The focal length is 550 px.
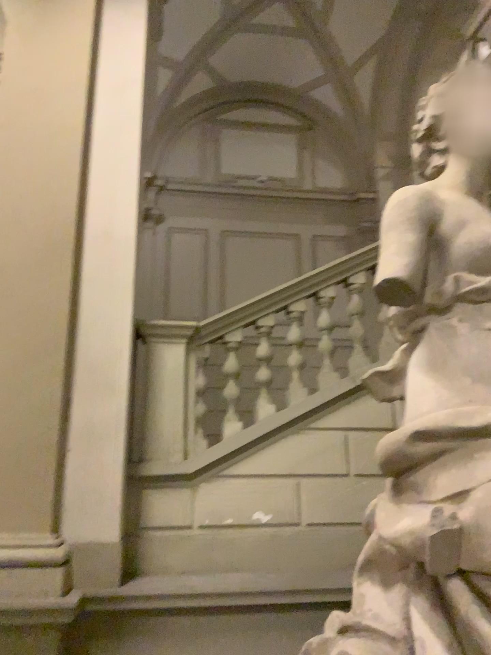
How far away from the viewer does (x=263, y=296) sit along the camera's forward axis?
151 inches

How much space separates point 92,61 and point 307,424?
2.86 m

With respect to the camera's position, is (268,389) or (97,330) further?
(268,389)

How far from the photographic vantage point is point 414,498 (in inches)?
75.6

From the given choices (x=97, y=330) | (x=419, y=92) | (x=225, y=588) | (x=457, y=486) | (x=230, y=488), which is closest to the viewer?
(x=457, y=486)

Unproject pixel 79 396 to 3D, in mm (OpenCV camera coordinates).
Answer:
(-948, 437, 3135)

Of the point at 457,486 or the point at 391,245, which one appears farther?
the point at 391,245

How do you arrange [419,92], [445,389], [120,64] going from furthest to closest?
[120,64], [419,92], [445,389]

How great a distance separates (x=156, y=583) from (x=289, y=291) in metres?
2.02

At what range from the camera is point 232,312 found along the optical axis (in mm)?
3803

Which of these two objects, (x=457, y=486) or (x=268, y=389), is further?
(x=268, y=389)

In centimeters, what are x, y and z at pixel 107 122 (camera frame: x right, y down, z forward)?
(-91, -131, 363)

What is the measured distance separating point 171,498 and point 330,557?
105 centimetres

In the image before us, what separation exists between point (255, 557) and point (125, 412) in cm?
120

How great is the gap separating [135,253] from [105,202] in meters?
0.38

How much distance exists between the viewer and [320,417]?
11.9 feet

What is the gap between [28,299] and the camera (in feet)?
10.2

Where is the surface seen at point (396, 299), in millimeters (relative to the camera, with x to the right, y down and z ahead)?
(632, -88, 2270)

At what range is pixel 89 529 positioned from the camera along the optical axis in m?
2.95

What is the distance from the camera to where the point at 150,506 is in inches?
132

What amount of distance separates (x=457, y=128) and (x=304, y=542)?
8.25 ft

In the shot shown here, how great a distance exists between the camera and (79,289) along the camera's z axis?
323cm

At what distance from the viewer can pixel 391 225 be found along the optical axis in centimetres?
237
